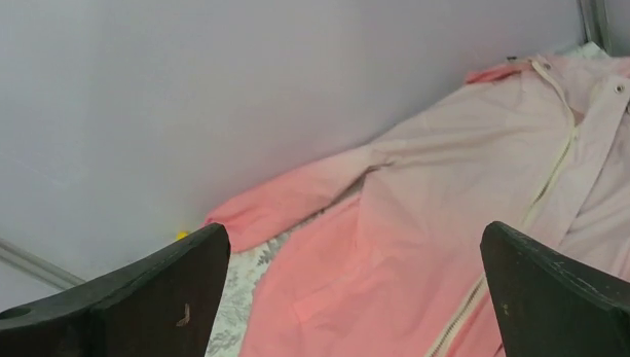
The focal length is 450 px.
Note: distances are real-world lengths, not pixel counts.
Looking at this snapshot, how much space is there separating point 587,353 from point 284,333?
58.7 cm

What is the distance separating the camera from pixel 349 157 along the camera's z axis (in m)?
0.745

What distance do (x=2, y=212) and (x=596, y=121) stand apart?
3.461 feet

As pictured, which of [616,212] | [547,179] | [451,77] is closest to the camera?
[616,212]

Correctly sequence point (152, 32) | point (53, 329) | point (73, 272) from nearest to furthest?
point (53, 329) → point (152, 32) → point (73, 272)

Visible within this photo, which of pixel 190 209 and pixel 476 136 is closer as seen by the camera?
pixel 476 136

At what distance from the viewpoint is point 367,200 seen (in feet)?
2.243

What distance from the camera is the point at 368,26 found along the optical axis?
68.8 centimetres

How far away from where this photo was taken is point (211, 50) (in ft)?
2.322

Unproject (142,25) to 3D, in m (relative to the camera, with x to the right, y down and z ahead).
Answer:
(-0.252, -0.225, 0.676)

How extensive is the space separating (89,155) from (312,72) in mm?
435

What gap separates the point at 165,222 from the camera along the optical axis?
970mm

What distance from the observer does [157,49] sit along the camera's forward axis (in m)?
0.704

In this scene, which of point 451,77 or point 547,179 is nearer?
point 547,179

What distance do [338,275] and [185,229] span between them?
0.454 m

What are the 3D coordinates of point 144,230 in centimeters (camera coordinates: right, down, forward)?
(-36.1, 11.2, 98.3)

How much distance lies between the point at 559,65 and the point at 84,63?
2.382 ft

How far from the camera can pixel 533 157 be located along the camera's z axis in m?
0.576

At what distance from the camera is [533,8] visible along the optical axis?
67.5 centimetres

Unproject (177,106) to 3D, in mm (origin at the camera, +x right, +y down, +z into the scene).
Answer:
(-230, -122, 774)

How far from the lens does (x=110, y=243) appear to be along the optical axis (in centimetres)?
100.6

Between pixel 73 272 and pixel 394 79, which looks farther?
pixel 73 272

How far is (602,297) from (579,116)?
58.2 centimetres
